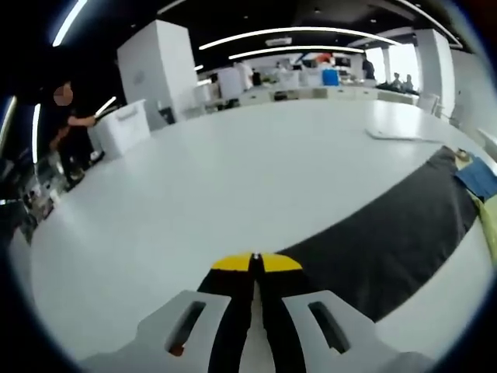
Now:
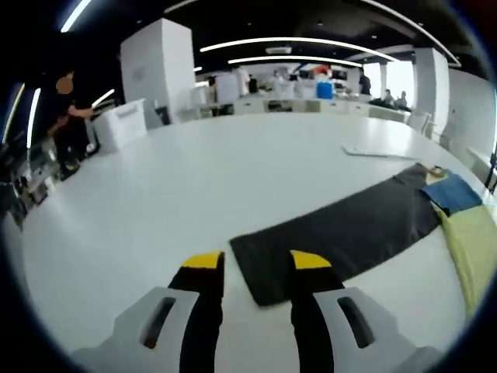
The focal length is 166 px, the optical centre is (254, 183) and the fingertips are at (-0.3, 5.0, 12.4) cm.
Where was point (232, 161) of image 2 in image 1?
[242, 154]
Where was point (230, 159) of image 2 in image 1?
[239, 152]
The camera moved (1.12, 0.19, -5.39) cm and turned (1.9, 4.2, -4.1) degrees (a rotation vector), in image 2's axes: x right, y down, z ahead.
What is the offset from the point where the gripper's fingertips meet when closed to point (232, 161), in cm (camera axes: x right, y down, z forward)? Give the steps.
In image 1: (242, 154)
Lens distortion: small
With the camera's turn undone = (242, 154) rotated by (-1.9, -4.2, 4.1) degrees = (232, 158)
Parallax in y = 158 − 161 = -3 px, too small to triangulate
Depth by eye ≈ 35.3 cm
Right of the camera ≈ -4.8 cm
Down from the camera ≈ -4.8 cm
Offset = (right, down, depth) − fingertips = (-4.8, -4.8, 35.3) − (-0.3, 5.0, 12.4) = (-4.5, -9.8, 22.9) cm
Between the fingers? no
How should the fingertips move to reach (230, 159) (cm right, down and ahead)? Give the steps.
In image 1: (239, 152)
Lens distortion: small
With the camera's turn undone = (239, 152) rotated by (-1.9, -4.2, 4.1) degrees = (229, 156)
Parallax in y = 156 − 159 = -3 px, too small to triangulate
Depth by eye ≈ 36.4 cm
Right of the camera ≈ -5.5 cm
Down from the camera ≈ -5.3 cm
Offset = (right, down, depth) − fingertips = (-5.5, -5.3, 36.4) − (-0.3, 5.0, 12.4) = (-5.2, -10.3, 24.0) cm
Between the fingers? no
